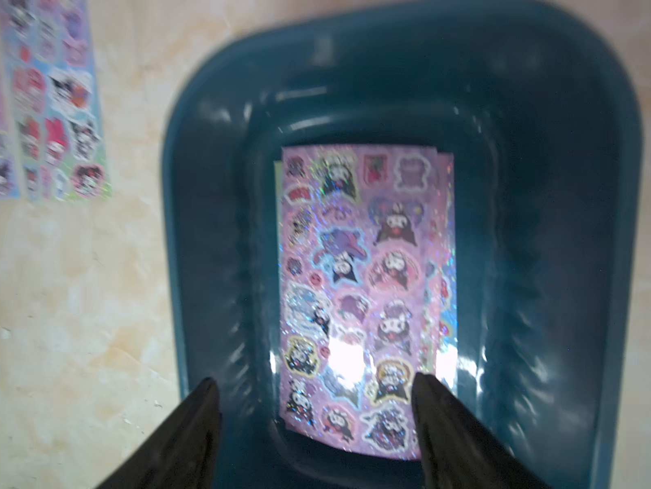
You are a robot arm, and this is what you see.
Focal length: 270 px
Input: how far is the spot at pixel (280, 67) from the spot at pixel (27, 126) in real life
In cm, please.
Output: About 24.1 centimeters.
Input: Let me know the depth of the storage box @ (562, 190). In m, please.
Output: About 0.100 meters.
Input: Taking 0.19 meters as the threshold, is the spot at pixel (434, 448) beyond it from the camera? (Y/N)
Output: N.
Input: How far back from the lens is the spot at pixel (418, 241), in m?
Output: About 0.151 meters.
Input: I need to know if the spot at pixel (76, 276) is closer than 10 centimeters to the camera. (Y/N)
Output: N.
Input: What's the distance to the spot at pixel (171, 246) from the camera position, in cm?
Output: About 11.9 centimeters.
